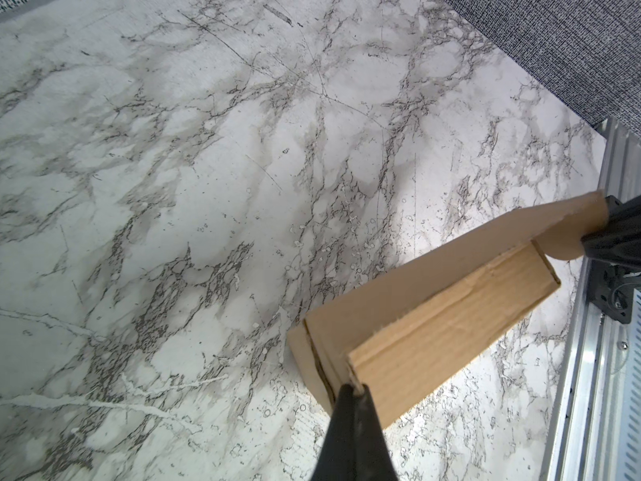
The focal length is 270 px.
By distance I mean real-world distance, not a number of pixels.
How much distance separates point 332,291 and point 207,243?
4.98 inches

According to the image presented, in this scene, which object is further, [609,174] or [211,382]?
[609,174]

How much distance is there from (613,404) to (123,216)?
57.6 cm

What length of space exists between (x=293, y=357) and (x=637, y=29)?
2.315 feet

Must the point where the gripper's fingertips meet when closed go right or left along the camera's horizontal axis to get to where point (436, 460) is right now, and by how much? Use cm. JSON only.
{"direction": "right", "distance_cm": 9.9}

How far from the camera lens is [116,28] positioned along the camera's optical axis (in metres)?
0.317

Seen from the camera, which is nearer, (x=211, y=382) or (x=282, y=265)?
(x=211, y=382)

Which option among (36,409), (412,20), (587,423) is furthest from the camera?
(412,20)

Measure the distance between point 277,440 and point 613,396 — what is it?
40.7cm

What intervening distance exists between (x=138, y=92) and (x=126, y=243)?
0.152 meters

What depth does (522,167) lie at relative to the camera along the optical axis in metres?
0.384

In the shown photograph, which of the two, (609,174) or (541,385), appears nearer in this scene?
(541,385)

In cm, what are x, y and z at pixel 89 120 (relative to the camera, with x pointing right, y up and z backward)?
(-21.5, 10.5, -28.1)

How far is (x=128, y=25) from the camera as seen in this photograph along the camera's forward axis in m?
0.322

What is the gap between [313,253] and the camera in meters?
0.281

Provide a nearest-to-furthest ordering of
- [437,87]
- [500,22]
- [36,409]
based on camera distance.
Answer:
[36,409] → [437,87] → [500,22]

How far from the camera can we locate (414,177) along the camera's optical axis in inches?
13.27

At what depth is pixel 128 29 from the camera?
320mm

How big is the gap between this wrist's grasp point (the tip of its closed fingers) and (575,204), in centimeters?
13.8

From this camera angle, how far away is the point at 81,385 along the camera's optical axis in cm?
21.8

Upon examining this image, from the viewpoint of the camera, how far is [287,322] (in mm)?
257

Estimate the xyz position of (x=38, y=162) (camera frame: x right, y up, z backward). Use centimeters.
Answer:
(-23.9, 6.2, -26.1)

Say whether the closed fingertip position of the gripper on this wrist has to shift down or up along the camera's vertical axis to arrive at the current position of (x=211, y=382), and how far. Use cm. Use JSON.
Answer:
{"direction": "down", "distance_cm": 5.8}

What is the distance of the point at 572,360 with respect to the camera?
0.983 ft

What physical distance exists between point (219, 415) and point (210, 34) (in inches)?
15.04

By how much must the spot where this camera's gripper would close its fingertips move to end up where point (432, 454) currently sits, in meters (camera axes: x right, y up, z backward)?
(0.096, -0.139, -0.148)

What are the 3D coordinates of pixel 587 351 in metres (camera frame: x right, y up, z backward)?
(0.343, -0.134, -0.307)
